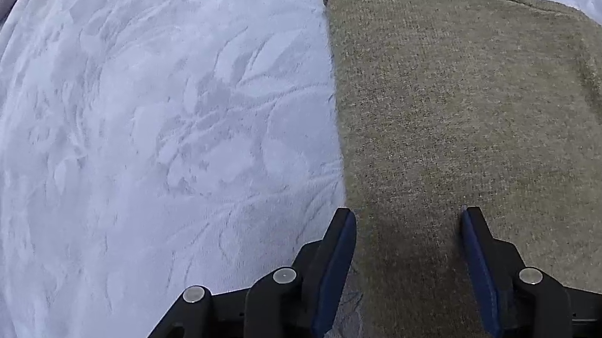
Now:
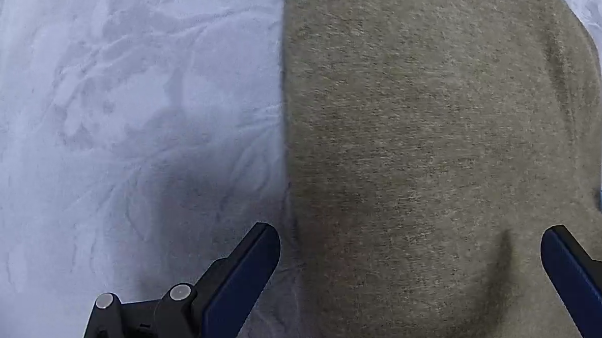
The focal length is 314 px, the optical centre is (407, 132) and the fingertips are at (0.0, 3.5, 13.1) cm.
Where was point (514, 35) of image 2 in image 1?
[541, 70]
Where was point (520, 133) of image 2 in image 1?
[551, 162]
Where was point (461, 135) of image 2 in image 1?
[480, 173]
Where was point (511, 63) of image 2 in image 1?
[538, 98]
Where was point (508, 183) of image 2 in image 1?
[541, 210]
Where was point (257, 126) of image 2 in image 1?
[325, 177]
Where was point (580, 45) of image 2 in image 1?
out of view
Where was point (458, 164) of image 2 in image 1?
[478, 197]
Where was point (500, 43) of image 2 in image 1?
[525, 81]
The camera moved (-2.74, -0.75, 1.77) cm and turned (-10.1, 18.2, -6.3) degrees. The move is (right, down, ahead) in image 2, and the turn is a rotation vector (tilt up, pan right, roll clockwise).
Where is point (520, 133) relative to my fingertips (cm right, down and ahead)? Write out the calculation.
Same point in image 1: (551, 162)
Lens distortion: too large to triangulate
Depth ≈ 14.3 cm
Right of the camera ≈ 5.4 cm
Down from the camera ≈ 0.0 cm
Offset = (right, down, depth) − fingertips = (5.4, 0.0, 14.3) − (0.0, 3.5, 13.1) = (5.4, -3.5, 1.2) cm
If I closed now, would that point be between the fingertips? no
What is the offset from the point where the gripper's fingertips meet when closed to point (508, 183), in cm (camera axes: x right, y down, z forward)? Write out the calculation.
Same point in image 1: (541, 210)
Lens distortion: too large to triangulate
Depth ≈ 13.5 cm
Right of the camera ≈ 4.5 cm
Down from the camera ≈ 2.3 cm
Offset = (right, down, depth) − fingertips = (4.5, 2.3, 13.5) − (0.0, 3.5, 13.1) = (4.5, -1.2, 0.4) cm
If I closed now, would that point be between the fingertips? maybe
